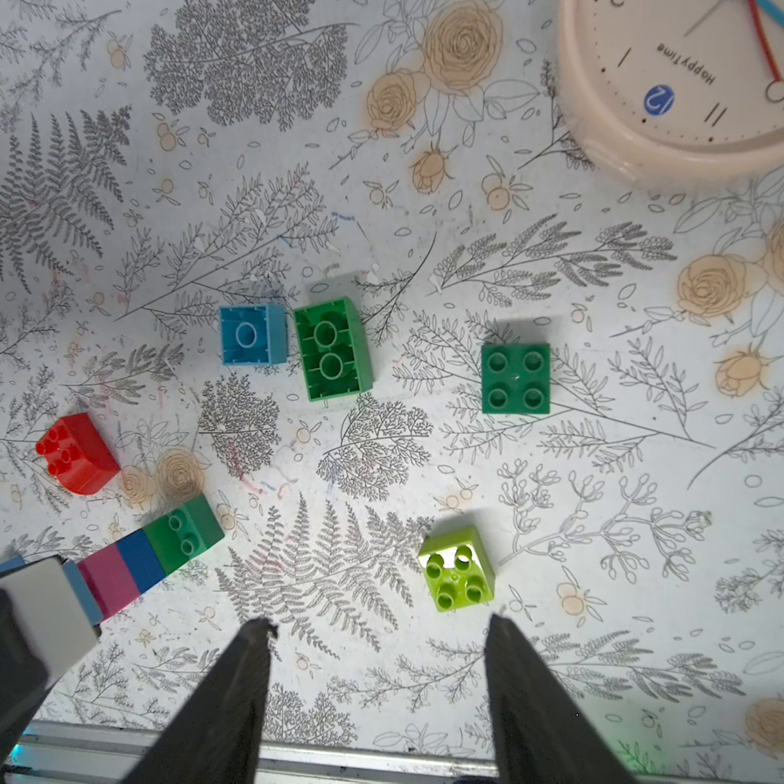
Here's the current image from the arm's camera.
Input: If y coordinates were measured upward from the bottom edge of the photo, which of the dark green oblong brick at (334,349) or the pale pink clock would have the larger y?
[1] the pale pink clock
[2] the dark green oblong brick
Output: [1] the pale pink clock
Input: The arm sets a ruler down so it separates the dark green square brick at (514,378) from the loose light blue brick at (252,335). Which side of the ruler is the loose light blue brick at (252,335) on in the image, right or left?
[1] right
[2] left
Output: [2] left
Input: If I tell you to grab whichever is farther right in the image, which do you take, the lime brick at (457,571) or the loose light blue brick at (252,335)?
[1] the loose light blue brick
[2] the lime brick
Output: [2] the lime brick
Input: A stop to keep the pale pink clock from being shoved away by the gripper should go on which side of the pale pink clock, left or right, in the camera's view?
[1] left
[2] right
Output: [2] right
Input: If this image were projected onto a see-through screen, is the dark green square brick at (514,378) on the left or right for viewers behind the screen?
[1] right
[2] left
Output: [2] left
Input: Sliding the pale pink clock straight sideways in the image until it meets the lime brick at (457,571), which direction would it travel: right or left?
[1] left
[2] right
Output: [1] left
